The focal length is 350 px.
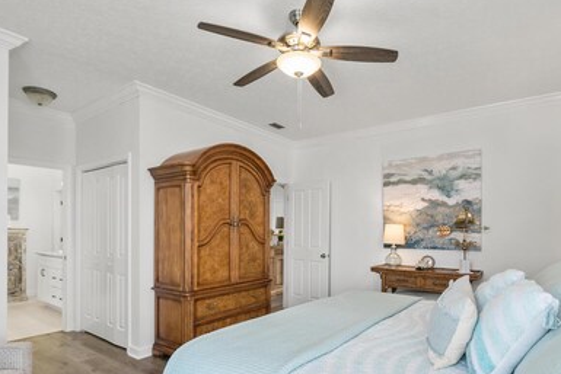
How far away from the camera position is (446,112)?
3979 mm

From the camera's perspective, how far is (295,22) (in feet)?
7.47

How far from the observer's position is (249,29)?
260cm

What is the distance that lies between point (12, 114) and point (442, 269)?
494cm

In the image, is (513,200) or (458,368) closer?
(458,368)

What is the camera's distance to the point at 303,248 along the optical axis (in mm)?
5119

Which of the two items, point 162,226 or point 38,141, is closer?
point 162,226

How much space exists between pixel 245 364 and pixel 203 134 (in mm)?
3235

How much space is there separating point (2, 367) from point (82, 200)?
2556 millimetres

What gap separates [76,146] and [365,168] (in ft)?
11.6

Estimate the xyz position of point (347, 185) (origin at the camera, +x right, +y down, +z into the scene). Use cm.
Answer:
(95, 1, 483)

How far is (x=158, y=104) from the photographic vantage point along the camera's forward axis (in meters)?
3.80

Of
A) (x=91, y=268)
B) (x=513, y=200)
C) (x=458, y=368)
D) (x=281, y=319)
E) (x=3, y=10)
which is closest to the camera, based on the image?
(x=458, y=368)

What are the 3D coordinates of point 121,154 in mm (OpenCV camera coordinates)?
(-1578, -284, 3833)

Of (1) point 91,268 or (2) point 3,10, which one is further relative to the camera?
(1) point 91,268

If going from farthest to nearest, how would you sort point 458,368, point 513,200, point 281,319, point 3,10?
point 513,200 > point 3,10 > point 281,319 > point 458,368

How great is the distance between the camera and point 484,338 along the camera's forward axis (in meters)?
1.22

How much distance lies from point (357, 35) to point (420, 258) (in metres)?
2.68

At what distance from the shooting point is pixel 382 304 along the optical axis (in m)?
2.33

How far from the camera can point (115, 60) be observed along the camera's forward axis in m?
3.17

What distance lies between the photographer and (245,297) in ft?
12.3

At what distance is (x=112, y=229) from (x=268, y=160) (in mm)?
2194

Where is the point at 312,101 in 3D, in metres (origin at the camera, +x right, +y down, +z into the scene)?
(0.37, -0.87, 3.84)
